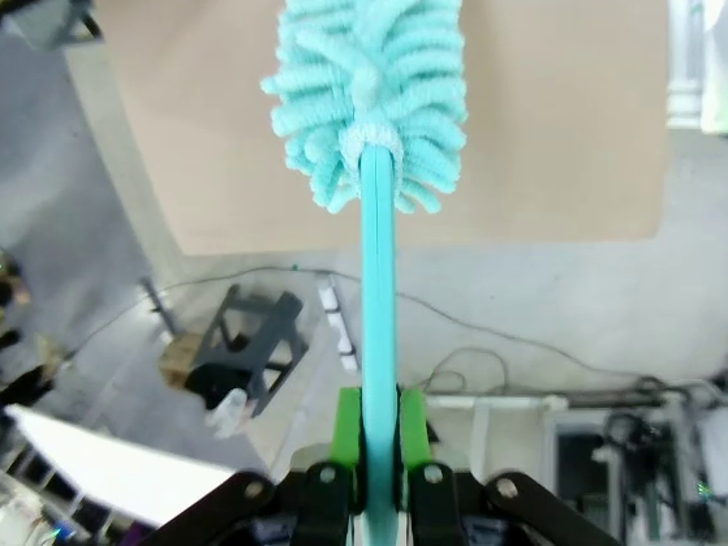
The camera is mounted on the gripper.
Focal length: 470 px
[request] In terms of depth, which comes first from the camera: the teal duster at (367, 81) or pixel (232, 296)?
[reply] the teal duster at (367, 81)
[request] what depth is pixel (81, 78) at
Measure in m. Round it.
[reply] 1.45 m
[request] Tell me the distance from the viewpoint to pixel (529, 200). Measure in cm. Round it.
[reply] 46 cm
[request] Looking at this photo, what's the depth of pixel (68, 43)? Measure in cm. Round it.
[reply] 106 cm
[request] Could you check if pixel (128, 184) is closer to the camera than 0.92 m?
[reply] nope
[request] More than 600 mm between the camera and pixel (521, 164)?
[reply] nope
